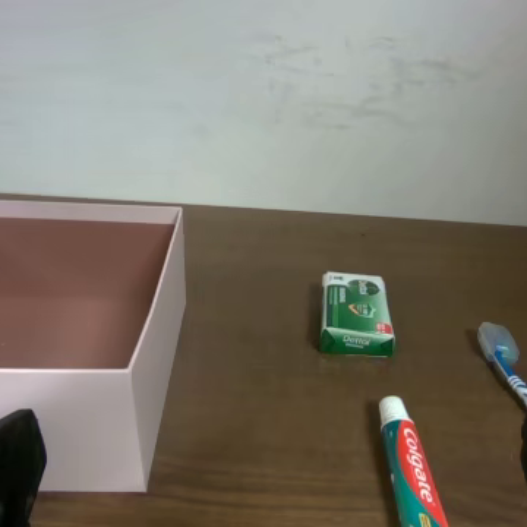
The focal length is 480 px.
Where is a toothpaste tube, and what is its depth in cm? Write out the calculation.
Pixel: (400, 429)
Edge pixels: (390, 469), (425, 459)
Apparent size = √((425 - 390)² + (469 - 459)²) = 36 px
Physical size ≈ 2.1 cm
Depth = focal length × physical size / apparent size = 480 × 2.1 / 36 = 28.0 cm
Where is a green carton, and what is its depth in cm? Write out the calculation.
Pixel: (357, 334)
Edge pixels: (323, 313), (389, 315)
Apparent size = √((389 - 323)² + (315 - 313)²) = 66 px
Physical size ≈ 5.3 cm
Depth = focal length × physical size / apparent size = 480 × 5.3 / 66 = 38.5 cm
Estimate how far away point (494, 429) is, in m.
0.318
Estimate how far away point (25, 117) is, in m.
0.578
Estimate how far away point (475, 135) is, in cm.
58.2
